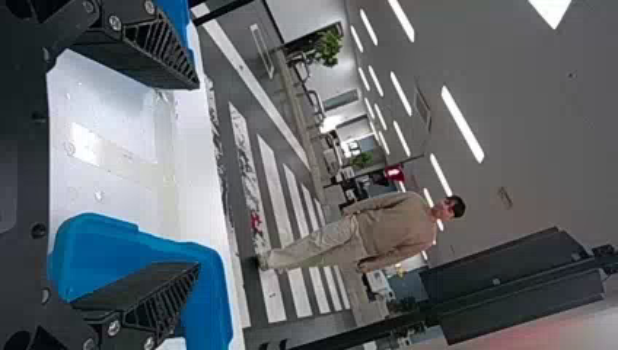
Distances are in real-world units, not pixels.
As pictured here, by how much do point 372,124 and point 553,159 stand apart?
4.108m

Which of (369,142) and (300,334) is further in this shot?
(369,142)

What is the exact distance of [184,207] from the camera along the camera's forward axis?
54.8 cm

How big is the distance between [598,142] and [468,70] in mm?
1881

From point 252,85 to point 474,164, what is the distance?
351.4 centimetres

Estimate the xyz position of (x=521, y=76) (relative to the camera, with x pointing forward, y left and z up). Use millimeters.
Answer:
(2880, -1900, 891)

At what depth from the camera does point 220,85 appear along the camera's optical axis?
11.144 ft

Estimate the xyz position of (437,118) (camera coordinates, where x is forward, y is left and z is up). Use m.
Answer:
(5.639, -2.214, 0.977)

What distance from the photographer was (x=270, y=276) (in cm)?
284.5

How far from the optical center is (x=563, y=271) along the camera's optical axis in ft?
4.372

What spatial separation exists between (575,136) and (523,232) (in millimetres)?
1816

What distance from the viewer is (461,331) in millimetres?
1449

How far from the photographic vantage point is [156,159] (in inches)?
20.51

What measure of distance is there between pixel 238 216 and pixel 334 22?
4914 mm

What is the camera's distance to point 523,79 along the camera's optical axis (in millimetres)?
2849

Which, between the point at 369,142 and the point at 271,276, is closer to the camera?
the point at 271,276

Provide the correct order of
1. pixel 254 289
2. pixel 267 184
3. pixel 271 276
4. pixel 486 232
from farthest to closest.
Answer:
pixel 486 232 → pixel 267 184 → pixel 271 276 → pixel 254 289

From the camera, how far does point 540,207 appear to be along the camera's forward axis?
10.917ft

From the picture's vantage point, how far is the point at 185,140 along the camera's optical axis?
63.4 cm

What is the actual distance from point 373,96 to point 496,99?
10.747 feet

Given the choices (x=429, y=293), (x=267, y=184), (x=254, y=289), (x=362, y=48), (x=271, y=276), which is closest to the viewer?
(x=429, y=293)

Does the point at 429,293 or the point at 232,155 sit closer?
the point at 429,293

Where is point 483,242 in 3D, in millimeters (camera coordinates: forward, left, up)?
(5545, -2980, -1221)
